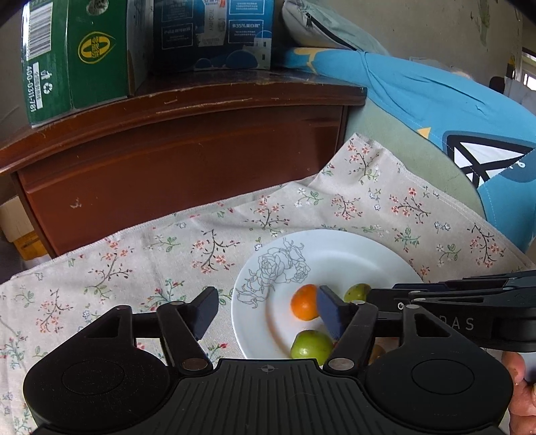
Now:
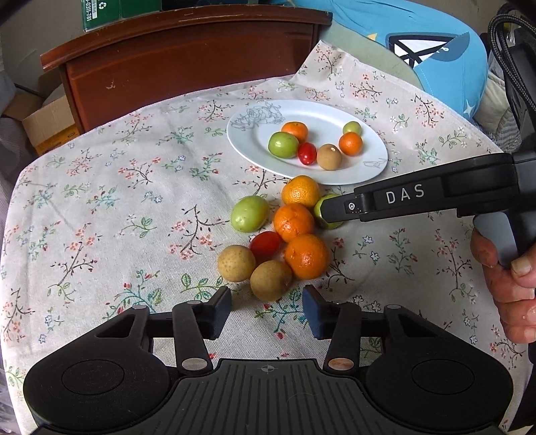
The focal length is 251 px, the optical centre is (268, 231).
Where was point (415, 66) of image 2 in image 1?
[480, 185]
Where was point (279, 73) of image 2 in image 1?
[298, 174]
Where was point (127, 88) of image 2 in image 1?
[97, 208]
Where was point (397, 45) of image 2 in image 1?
[458, 149]
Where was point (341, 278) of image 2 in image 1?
out of view
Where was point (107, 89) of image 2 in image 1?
[72, 208]
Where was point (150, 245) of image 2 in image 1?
out of view
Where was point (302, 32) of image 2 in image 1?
[327, 118]
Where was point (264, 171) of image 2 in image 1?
hidden
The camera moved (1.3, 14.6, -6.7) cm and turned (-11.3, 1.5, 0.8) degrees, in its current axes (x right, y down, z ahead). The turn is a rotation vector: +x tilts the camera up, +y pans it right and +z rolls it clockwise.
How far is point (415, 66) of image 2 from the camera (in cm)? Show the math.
Same point in image 1: (480, 185)
Lens distortion: too large to triangulate
Depth by eye ≈ 25.6 cm
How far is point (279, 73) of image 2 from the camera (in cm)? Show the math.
Same point in image 1: (298, 174)
Lens distortion: too large to triangulate
Depth by eye ≈ 40.8 cm
